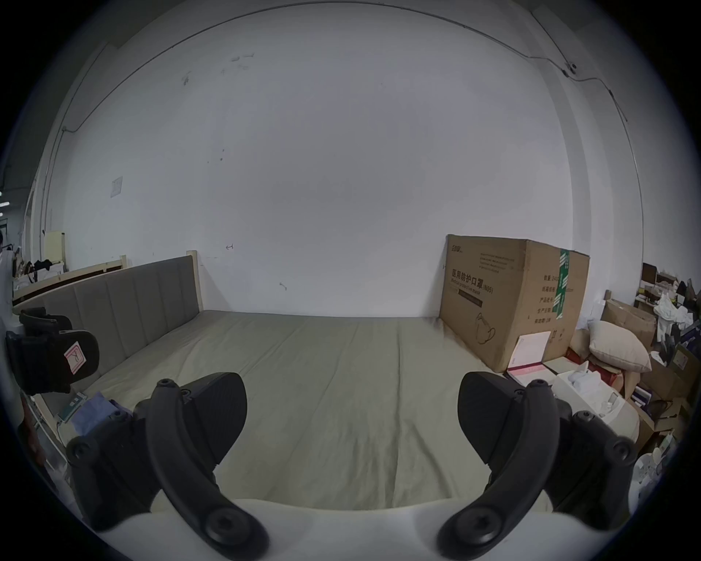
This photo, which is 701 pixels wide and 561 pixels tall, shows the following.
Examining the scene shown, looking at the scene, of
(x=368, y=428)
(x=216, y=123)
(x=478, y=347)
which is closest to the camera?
(x=368, y=428)

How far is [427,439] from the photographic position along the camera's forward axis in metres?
0.373

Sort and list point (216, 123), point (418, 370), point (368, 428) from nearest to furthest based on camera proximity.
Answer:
point (368, 428) < point (418, 370) < point (216, 123)

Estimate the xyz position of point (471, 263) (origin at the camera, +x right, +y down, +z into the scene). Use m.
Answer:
(0.561, -0.081, 0.858)

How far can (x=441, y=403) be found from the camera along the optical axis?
0.493 m

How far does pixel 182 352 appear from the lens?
628 mm

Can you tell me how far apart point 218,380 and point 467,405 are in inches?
4.52

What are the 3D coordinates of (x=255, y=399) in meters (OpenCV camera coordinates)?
(-0.267, 0.335, 0.485)

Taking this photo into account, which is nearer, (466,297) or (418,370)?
(418,370)

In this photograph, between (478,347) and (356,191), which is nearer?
(478,347)

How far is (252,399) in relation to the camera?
48.7 cm

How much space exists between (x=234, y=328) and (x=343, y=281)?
2.058ft

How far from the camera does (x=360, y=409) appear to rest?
19.25 inches

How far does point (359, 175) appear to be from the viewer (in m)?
1.011

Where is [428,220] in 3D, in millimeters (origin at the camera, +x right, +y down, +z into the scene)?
(434, -337, 1072)

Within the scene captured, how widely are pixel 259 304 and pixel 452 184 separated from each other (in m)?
1.323

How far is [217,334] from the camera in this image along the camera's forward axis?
2.743 feet

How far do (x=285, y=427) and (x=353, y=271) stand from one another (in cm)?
84.1

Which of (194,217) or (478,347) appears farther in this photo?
(194,217)

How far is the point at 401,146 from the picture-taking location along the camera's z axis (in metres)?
0.971

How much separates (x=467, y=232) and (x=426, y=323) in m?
0.592

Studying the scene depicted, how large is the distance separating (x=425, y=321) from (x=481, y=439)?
1.107 metres

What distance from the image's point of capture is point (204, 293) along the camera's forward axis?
111.8 centimetres
